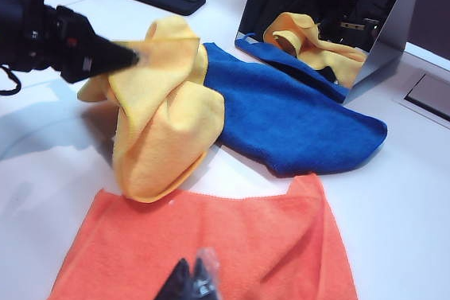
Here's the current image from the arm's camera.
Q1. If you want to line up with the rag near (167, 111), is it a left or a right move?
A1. Left

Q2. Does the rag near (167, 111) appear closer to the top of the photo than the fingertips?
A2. Yep

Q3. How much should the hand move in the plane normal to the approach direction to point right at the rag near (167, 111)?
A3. Left 5.2 cm, then down 8.6 cm

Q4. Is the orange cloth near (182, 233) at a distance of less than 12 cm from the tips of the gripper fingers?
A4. Nope

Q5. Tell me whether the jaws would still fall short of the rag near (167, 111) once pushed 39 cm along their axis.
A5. Nope

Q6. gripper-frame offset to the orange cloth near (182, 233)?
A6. Left 3.3 cm, then down 16.4 cm, then forward 15.7 cm

